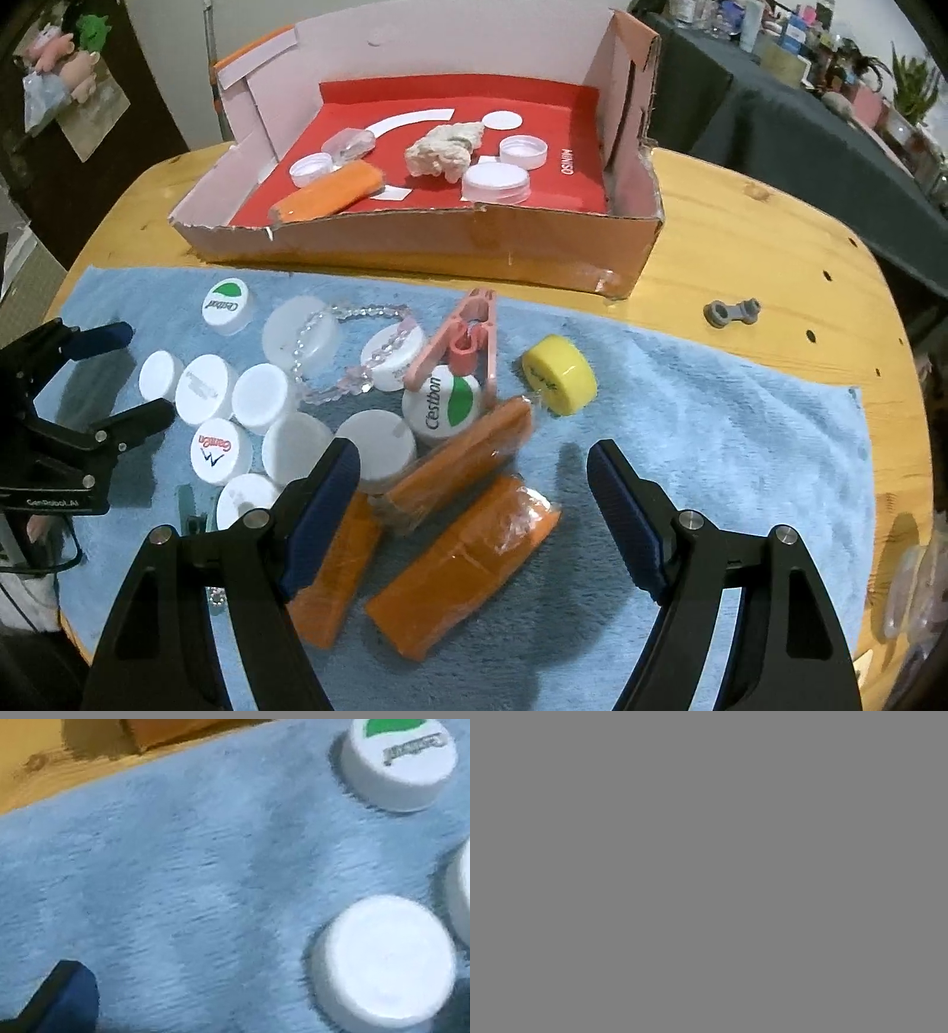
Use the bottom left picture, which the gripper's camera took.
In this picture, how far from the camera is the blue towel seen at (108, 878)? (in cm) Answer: about 13.5 centimetres
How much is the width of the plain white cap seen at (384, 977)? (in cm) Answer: about 3.4 centimetres
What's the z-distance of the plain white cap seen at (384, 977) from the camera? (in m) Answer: about 0.109 metres
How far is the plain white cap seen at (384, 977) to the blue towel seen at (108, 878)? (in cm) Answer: about 7.5 centimetres
